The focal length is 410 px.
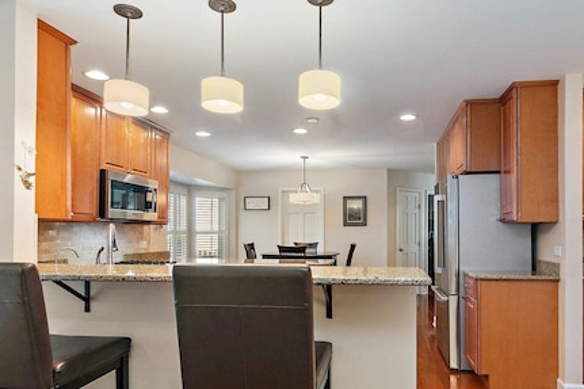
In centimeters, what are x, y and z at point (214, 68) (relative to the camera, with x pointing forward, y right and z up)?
(302, -52, 86)

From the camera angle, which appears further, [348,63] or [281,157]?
[281,157]

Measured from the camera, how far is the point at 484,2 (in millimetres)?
2058

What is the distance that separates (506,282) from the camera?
300 centimetres

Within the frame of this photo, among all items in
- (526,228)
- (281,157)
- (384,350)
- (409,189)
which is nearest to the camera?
(384,350)

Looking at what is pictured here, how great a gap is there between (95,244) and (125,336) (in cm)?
229

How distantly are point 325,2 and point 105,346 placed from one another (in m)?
1.86

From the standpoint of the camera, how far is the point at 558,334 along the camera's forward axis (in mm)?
2863

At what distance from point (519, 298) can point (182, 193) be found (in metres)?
5.45

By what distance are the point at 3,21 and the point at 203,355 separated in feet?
6.51

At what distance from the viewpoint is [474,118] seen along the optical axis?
3.59 metres

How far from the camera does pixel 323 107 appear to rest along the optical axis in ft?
6.51

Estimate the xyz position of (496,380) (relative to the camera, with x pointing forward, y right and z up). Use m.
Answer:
(2.94, 1.57, -1.42)

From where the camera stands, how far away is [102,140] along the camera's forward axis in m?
3.71

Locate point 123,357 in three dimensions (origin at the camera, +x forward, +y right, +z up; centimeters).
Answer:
(189, -75, -74)

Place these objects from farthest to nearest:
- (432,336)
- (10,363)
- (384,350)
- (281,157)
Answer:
(281,157)
(432,336)
(384,350)
(10,363)

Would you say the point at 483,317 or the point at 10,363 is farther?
the point at 483,317

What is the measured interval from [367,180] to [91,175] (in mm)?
4746

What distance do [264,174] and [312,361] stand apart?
651 cm

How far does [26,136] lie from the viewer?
226 cm

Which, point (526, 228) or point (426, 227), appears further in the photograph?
point (426, 227)

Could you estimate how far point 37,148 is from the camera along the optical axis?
7.83 feet

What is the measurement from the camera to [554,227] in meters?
3.02
